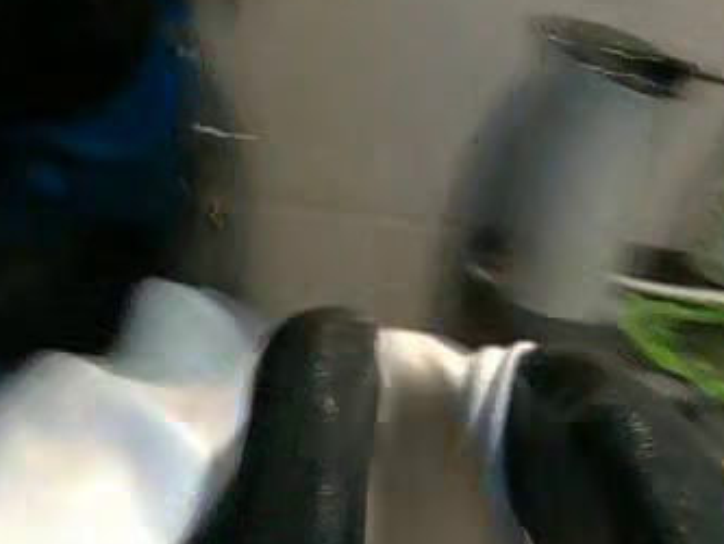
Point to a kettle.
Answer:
[581, 212]

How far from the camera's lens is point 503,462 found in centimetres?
9.6

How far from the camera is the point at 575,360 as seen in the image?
8.8 centimetres

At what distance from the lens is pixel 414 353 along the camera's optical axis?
0.109 metres

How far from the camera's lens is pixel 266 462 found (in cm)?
6.9

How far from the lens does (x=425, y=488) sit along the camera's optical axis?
0.337 ft

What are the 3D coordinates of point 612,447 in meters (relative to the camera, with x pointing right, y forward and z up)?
(0.021, 0.072, -0.015)

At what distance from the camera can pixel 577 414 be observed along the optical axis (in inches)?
3.06

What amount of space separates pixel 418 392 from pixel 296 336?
2.2 centimetres

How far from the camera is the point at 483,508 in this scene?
97 millimetres

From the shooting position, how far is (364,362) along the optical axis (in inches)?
3.45

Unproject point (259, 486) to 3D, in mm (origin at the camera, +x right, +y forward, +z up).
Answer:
(-8, 67, -16)
